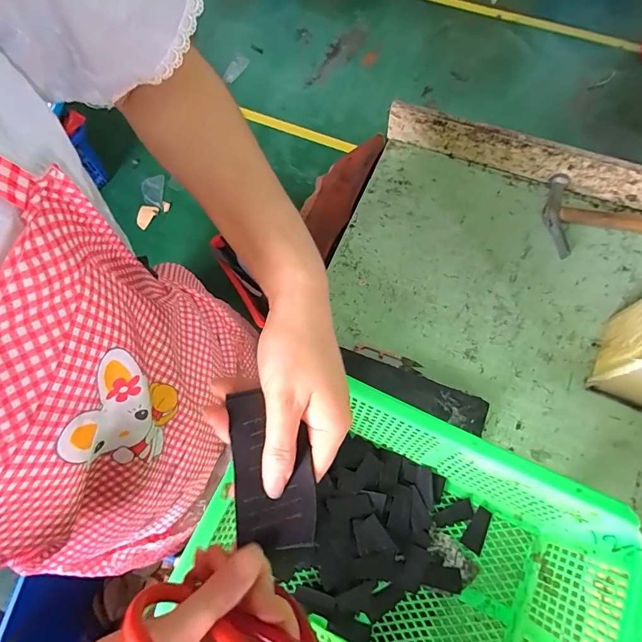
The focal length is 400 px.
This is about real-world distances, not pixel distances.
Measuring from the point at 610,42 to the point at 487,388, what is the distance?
253.4cm

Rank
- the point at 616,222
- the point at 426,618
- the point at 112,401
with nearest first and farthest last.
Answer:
the point at 112,401
the point at 426,618
the point at 616,222

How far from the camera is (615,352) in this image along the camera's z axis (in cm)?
53.9

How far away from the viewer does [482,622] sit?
0.452 metres

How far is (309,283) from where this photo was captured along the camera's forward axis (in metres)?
0.232

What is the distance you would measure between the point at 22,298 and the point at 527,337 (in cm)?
61.5

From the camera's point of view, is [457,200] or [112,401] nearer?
[112,401]

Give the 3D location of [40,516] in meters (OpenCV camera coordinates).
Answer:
(-0.150, 0.104, 0.211)

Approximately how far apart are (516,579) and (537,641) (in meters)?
0.057

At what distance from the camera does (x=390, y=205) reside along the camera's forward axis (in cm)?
68.9

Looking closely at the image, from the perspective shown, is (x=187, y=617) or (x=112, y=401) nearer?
(x=187, y=617)

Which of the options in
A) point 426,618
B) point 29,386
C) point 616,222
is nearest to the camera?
point 29,386

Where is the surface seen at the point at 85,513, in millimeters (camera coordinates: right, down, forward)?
(-169, 138, 283)

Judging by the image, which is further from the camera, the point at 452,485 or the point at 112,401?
the point at 452,485

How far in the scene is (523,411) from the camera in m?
0.561

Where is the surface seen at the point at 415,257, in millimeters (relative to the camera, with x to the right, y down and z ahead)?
(154, -104, 647)

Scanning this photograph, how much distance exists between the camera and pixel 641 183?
2.046 ft

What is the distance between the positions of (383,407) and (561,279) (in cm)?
40.3

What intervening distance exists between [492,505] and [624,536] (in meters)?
0.136

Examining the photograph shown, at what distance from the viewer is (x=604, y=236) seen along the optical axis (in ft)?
2.132

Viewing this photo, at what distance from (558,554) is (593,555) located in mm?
49

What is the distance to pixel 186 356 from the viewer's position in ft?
1.121

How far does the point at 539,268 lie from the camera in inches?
24.82
